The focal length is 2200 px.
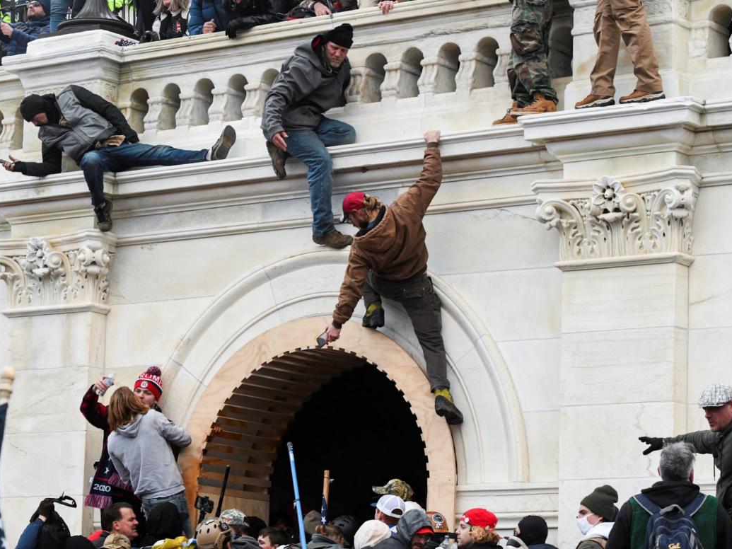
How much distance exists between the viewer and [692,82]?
15905 mm

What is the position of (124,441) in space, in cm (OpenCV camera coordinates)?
(-192, 132, 1746)

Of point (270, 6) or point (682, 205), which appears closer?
point (682, 205)

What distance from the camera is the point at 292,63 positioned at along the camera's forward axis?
1714 cm

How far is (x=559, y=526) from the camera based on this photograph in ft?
51.2

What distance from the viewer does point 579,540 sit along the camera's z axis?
608 inches

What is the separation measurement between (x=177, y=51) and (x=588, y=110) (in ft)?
13.8

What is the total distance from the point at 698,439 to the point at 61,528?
459cm

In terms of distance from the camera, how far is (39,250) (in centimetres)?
1852

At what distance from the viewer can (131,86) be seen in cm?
1880

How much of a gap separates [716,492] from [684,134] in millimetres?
2964

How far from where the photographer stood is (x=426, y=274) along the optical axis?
16753 mm

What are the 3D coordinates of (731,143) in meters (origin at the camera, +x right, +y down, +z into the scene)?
(2.60, -0.93, 15.64)

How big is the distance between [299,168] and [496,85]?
1.71 metres

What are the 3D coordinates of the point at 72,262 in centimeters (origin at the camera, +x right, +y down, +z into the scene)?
(-246, -10, 1842)

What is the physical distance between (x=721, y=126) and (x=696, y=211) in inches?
25.1

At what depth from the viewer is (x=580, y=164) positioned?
1606 centimetres

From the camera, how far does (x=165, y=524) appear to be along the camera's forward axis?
16413 millimetres

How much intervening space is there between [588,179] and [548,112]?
63 centimetres

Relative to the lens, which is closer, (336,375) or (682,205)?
(682,205)
